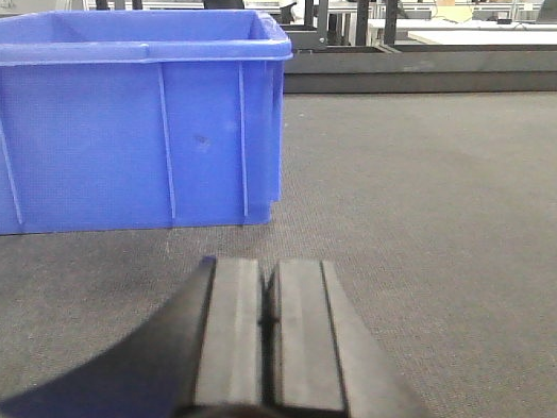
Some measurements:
dist the surface at (461, 53) to the blue bin @ (108, 120) = 89.9 centimeters.
distance the surface at (208, 36) to the surface at (61, 235) = 46.9 centimeters.
depth to the blue bin @ (108, 120) = 42.5 centimeters.
the surface at (290, 141) depth = 75.9 centimeters.
the surface at (13, 405) depth (from camera) = 6.2 centimeters.
measured distance the surface at (149, 186) to the surface at (13, 405) = 40.7 centimeters.
the surface at (61, 235) distance to camera = 46.5 centimeters.
the surface at (461, 53) z distance from camera = 110.9 centimeters.
